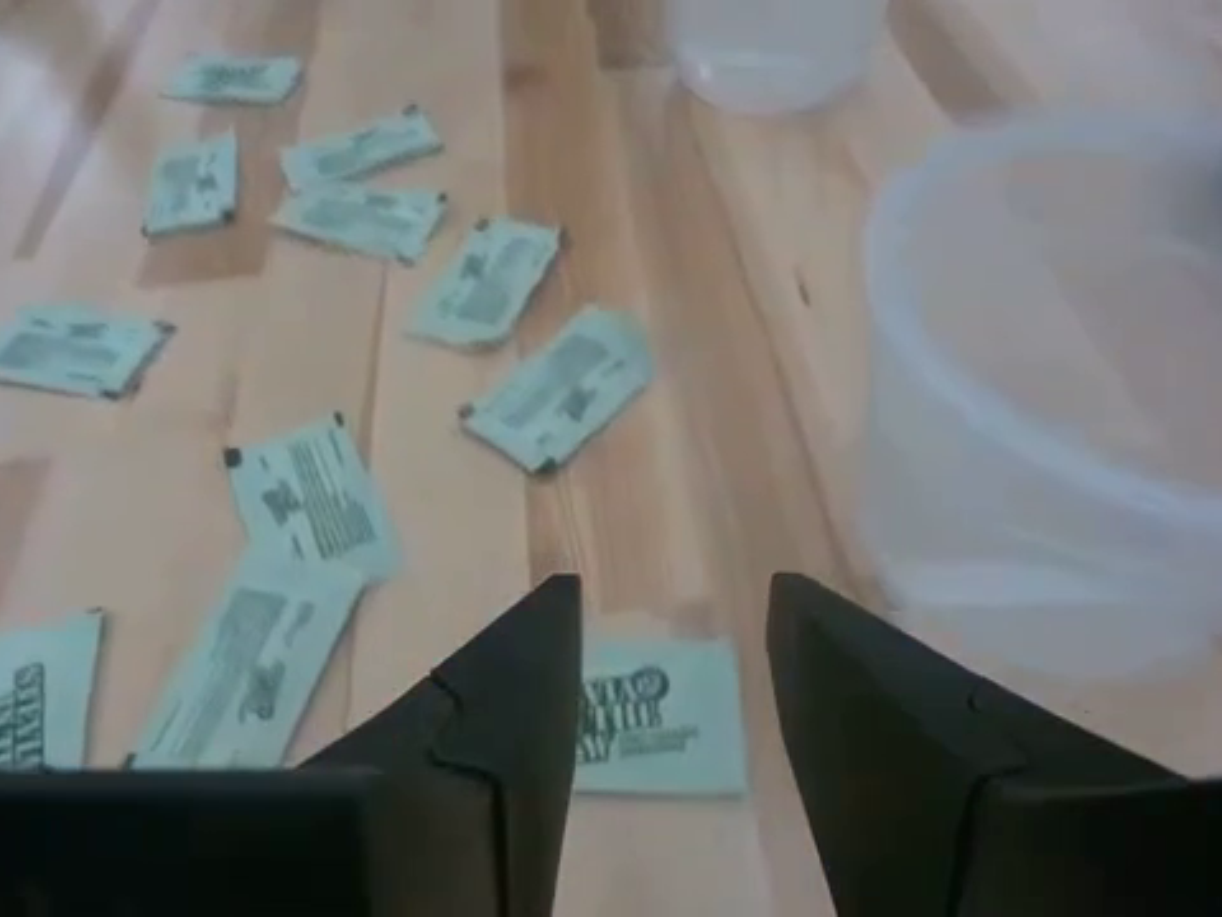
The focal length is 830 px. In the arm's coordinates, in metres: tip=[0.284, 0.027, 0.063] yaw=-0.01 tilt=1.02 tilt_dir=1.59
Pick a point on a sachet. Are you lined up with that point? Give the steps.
Sachet: at (647, 714)
Going straight down, the gripper lands at: (666, 797)
Gap right in the picture ≈ -0.004 m
Gap up in the picture ≈ 0.018 m
Picture right, in the arm's axes = (cos(yaw), sin(yaw)) = (cos(-0.01), sin(-0.01)) = (1.000, -0.010)
Picture up, in the arm's axes = (-sin(yaw), cos(yaw)) = (0.010, 1.000)
Move = gap right × picture right + gap up × picture up = -0.004 × (1.000, -0.010) + 0.018 × (0.010, 1.000) = (-0.004, 0.018) m
New position = tip + move = (0.284, 0.027) + (-0.004, 0.018) = (0.280, 0.045) m
Distance to move = √((-0.004)² + 0.018²) = 0.018 m
Lined up (within 0.02 m)? 0.018 < 0.02, so yes
